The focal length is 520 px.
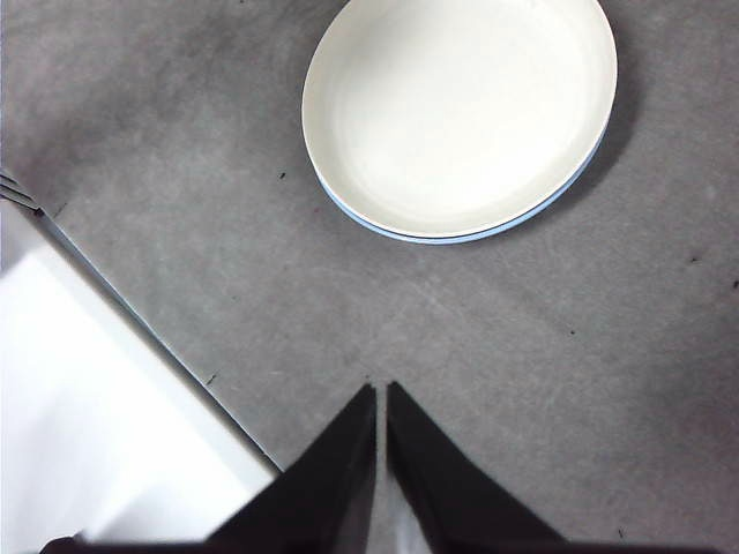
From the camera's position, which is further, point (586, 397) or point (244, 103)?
point (244, 103)

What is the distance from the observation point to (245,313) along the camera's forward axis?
37.0 cm

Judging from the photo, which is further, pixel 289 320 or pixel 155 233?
pixel 155 233

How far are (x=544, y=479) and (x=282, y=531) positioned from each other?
0.836 feet

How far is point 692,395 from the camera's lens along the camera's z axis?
0.909 ft

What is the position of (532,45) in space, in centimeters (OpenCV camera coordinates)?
(10.3, -15.4, 35.1)

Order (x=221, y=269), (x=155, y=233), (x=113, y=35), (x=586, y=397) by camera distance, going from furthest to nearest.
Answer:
(x=113, y=35) > (x=155, y=233) > (x=221, y=269) > (x=586, y=397)

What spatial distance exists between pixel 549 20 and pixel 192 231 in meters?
0.295

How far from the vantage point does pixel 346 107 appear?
382 mm

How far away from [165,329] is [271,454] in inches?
4.95

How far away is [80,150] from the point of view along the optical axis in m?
0.460

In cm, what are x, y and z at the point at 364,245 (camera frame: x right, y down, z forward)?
(-1.0, -2.1, 35.9)

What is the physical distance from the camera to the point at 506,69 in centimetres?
35.4

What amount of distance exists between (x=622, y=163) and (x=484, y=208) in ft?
0.288

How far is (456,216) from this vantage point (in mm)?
330

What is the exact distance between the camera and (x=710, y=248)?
29.2 cm

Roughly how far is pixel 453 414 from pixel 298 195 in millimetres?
191

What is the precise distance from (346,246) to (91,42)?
0.347m

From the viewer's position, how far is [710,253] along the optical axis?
11.49 inches

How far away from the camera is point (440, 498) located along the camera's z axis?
0.075 meters

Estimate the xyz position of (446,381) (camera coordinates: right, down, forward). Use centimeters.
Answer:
(4.1, 6.5, 31.7)

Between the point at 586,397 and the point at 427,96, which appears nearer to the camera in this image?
the point at 586,397

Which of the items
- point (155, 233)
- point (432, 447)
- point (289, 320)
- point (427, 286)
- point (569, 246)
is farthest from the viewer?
point (155, 233)
